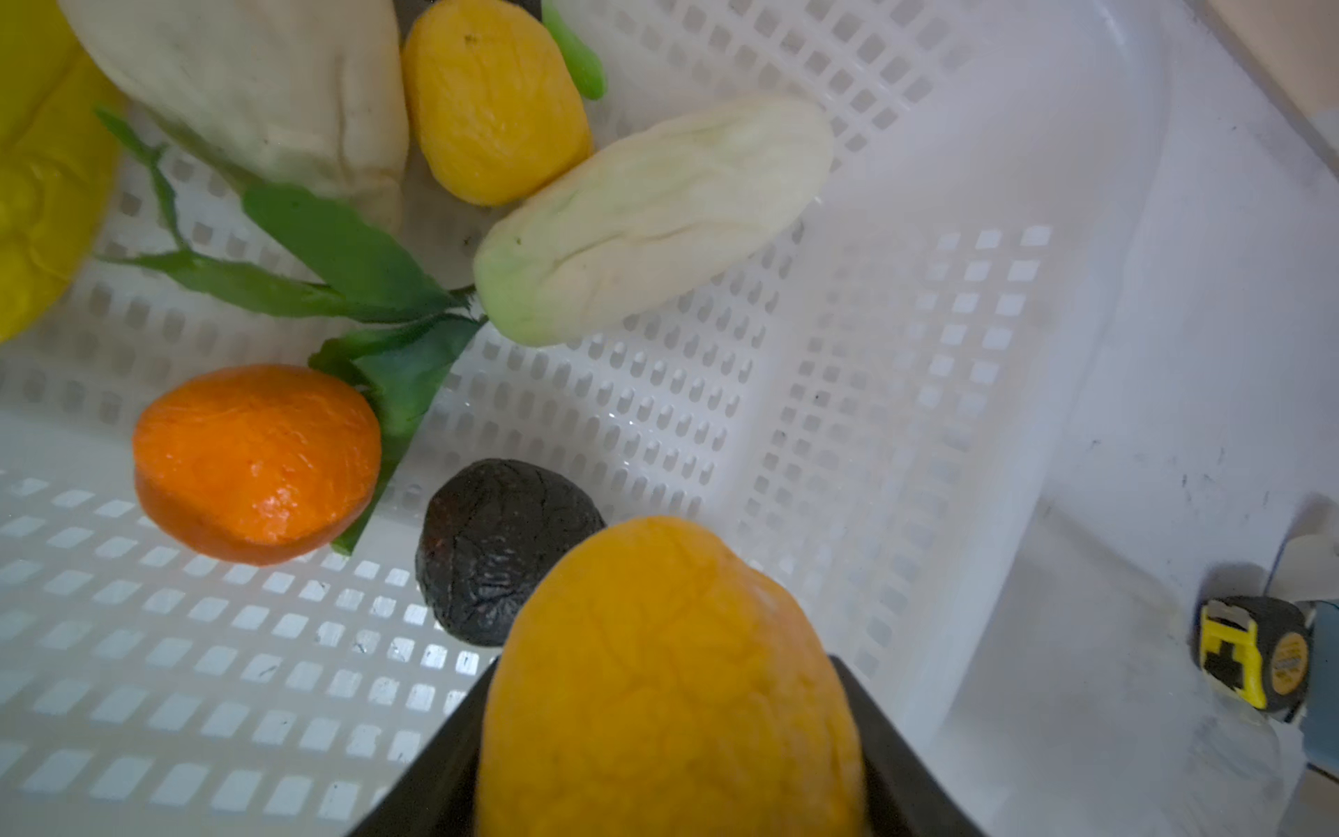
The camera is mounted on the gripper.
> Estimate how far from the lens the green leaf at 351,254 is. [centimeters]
Estimated at 12.2cm.
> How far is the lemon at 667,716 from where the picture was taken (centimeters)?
5.7cm from the camera.
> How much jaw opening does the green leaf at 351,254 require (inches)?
Roughly 0.7in.
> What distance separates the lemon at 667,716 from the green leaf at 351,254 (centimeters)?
Roughly 12.9cm.
